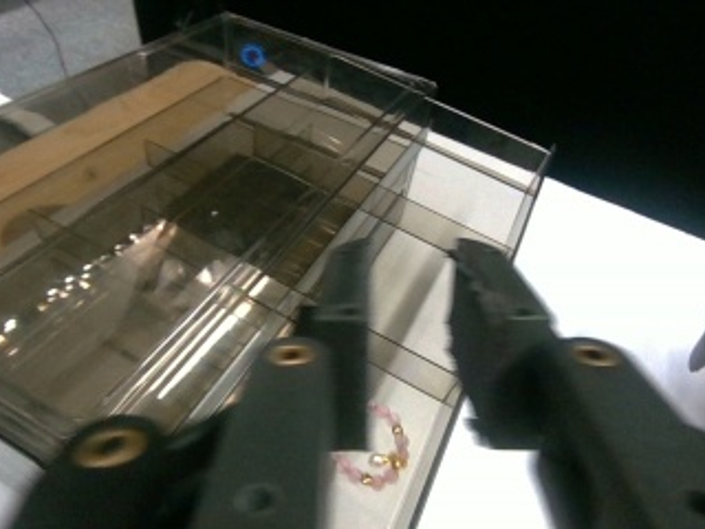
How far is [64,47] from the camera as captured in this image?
163.3 centimetres

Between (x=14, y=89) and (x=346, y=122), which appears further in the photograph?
(x=14, y=89)

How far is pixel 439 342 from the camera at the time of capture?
0.876ft

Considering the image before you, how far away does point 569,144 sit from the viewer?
536 mm

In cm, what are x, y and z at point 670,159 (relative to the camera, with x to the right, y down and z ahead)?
(33.7, -11.1, 49.1)

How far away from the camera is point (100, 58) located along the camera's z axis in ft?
5.293

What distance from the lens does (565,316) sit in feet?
0.961

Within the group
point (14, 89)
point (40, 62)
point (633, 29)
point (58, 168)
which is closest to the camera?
point (58, 168)

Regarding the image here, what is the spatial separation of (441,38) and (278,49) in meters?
0.346

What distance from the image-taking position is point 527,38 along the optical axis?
1.644 ft

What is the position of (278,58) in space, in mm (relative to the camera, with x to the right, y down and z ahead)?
(-41, -116, 270)

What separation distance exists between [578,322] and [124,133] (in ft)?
0.910

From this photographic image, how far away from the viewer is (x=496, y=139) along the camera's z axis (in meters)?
0.249

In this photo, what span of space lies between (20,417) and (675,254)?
399mm

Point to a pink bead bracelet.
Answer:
(377, 446)

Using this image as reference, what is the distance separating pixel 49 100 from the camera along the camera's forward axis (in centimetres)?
20.0

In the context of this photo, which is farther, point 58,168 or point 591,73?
point 591,73

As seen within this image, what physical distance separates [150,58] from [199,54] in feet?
0.109
